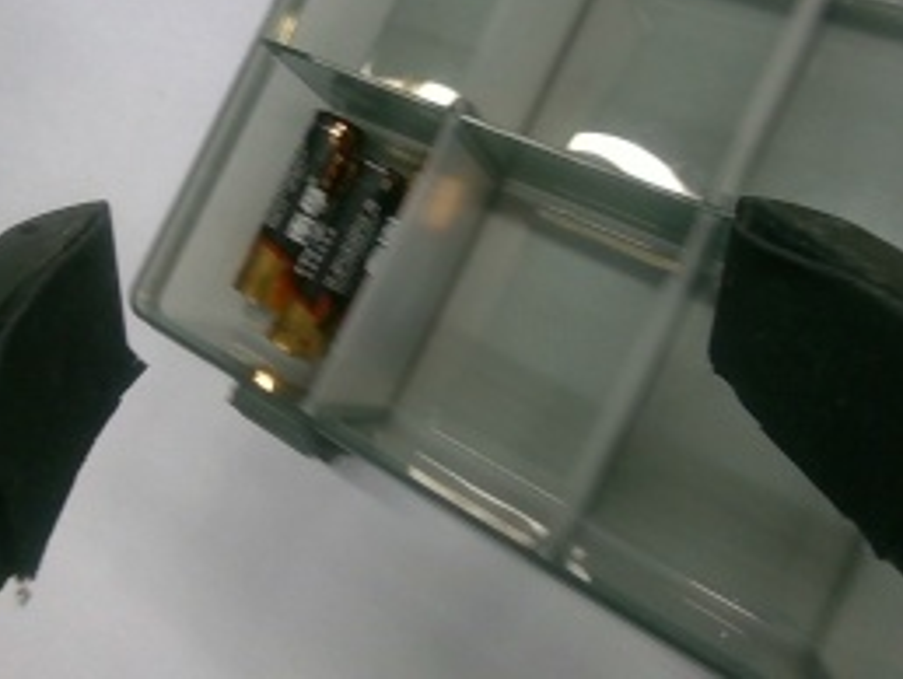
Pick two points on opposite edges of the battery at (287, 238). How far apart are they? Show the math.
Actual size ≈ 4.7 cm
Endpoints: (256, 301), (345, 123)
Apparent size = √((345 - 256)² + (301 - 123)²) = 199 px
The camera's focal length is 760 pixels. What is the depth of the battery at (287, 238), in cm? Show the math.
Distance from the camera = focal length · actual size / apparent size = 760 · 4.7 / 199 = 17.9 cm
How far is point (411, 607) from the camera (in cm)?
17.1
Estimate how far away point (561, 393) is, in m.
0.168
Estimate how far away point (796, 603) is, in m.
0.144
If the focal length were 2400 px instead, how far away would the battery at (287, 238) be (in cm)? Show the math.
Distance from the camera = focal length · actual size / apparent size = 2400 · 4.7 / 199 = 56.7 cm
